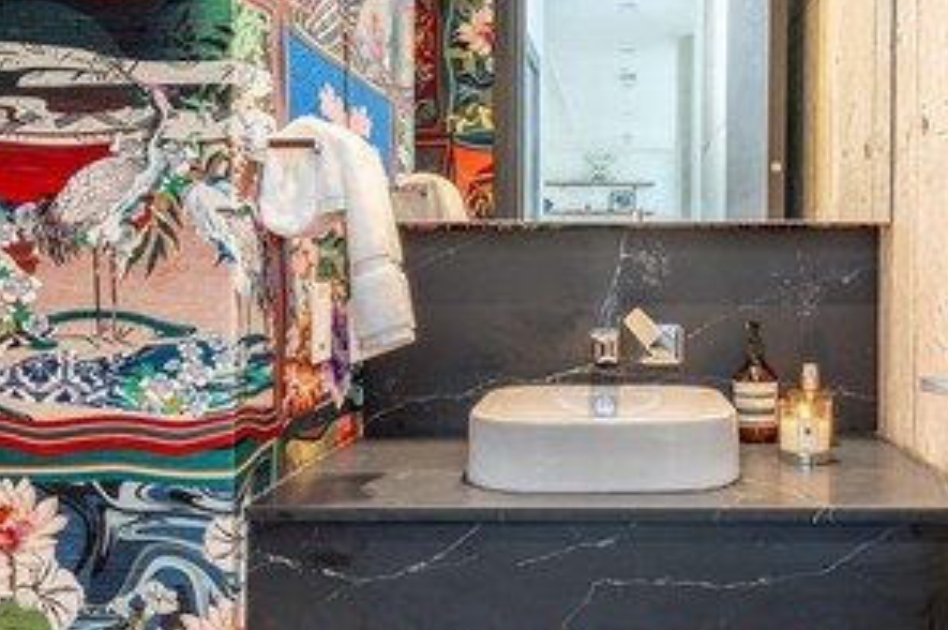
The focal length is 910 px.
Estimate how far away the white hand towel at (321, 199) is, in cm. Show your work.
Edge pixels: (296, 118), (383, 355)
Actual span ≈ 33.1 cm
Apparent span = √((383 − 296)² + (355 − 118)²) = 252 px
Depth = focal length × actual span ÷ apparent span = 910 × 33.1 ÷ 252 = 119.5 cm
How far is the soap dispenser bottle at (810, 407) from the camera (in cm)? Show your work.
Edge pixels: (806, 361), (806, 465)
Actual span ≈ 16.2 cm
Apparent span = 465 − 361 = 104 px
Depth = focal length × actual span ÷ apparent span = 910 × 16.2 ÷ 104 = 141.8 cm
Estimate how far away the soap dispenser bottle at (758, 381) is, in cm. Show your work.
Edge pixels: (755, 320), (755, 443)
Actual span ≈ 21.6 cm
Apparent span = 443 − 320 = 123 px
Depth = focal length × actual span ÷ apparent span = 910 × 21.6 ÷ 123 = 159.8 cm
